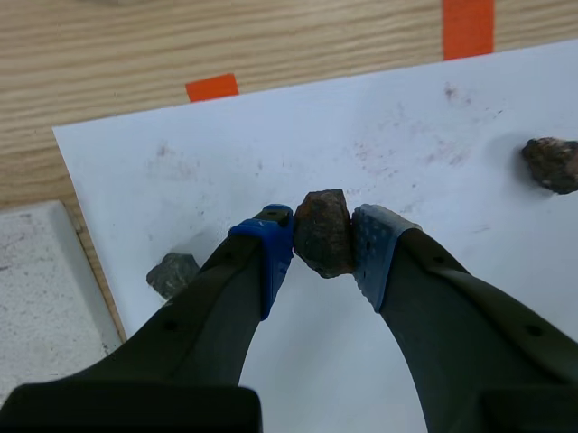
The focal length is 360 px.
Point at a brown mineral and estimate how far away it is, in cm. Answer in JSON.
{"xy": [322, 225], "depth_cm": 13.2}
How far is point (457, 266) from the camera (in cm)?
9.8
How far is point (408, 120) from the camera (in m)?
0.149
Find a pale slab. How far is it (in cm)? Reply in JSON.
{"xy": [44, 299], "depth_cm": 15.7}
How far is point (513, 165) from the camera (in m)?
0.156
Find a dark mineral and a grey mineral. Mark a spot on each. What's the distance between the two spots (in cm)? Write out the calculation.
Dark mineral: pixel (551, 165), depth ≈ 14.0 cm
Grey mineral: pixel (172, 272), depth ≈ 14.9 cm
Difference in the image plane ≈ 16.0 cm
Depth difference = 14.9 − 14.0 = 0.9 cm
Straight-line distance = √(difference in the image plane² + depth difference²) = √(16.0² + 0.9²) = 16.0 cm
